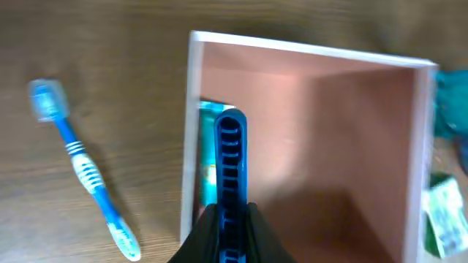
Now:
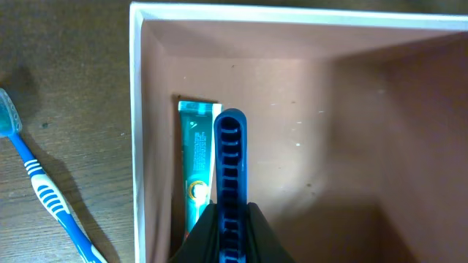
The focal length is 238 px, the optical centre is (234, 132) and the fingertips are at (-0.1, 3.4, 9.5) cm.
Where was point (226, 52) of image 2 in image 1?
[243, 67]
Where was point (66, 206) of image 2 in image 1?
[101, 182]
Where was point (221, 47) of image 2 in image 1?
[244, 62]
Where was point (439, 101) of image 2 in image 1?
[392, 113]
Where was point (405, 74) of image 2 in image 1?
[369, 92]
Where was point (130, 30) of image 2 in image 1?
[189, 48]
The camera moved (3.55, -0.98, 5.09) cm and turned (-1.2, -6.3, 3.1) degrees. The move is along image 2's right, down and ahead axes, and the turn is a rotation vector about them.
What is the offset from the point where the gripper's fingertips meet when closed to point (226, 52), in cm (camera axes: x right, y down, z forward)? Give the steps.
Match in image 1: (243, 67)
Lens distortion: small
Without the rotation = (243, 67) rotated by (1.2, 6.3, -3.1) degrees = (266, 60)
Parallax in x = 266 − 226 = 40 px
Pixels from centre = 266 − 234 = 32 px
Depth = (focal length × move right − pixels from centre × move ahead) ÷ parallax = (238 × 3.55 − 32 × 5.09) ÷ 40 = (844.9 − 162.88) ÷ 40 = 682.02 ÷ 40 = 17.1 cm
Right of the camera = (x − centre x) × depth ÷ focal length = (226 − 234) × 17.1 ÷ 238 = -0.6 cm
Down from the camera = (y − centre y) × depth ÷ focal length = (52 − 132) × 17.1 ÷ 238 = -5.7 cm
From the fingertips = (right, down, depth) − fingertips = (-0.6, -5.7, 17.1) − (-0.1, 3.4, 9.5) = (-0.5, -9.1, 7.6) cm
Would closing now pinch that exact spot? no
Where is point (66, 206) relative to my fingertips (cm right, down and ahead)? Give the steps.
Match in image 1: (101, 182)
Lens distortion: small
Without the rotation = (101, 182) rotated by (1.2, 6.3, -3.1) degrees = (136, 180)
Parallax in x = 136 − 66 = 70 px
Pixels from centre = 136 − 234 = -98 px
Depth = (focal length × move right − pixels from centre × move ahead) ÷ parallax = (238 × 3.55 − (-98) × 5.09) ÷ 70 = (844.9 − (-498.82)) ÷ 70 = 1343.72 ÷ 70 = 19.2 cm
Right of the camera ≈ -13.8 cm
Down from the camera ≈ 6.0 cm
From the fingertips = (right, down, depth) − fingertips = (-13.8, 6.0, 19.2) − (-0.1, 3.4, 9.5) = (-13.7, 2.6, 9.7) cm
Would closing now pinch that exact spot? no
